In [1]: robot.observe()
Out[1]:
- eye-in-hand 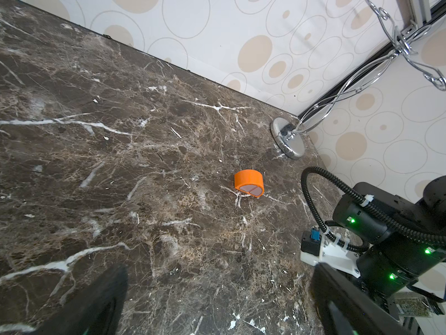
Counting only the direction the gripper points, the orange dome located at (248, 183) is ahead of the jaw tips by 0.250 m.
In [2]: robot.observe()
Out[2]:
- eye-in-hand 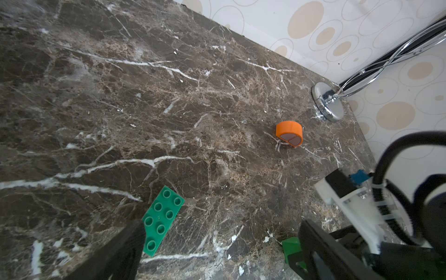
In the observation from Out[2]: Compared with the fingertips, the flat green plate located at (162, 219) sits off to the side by 0.067 m to the left.
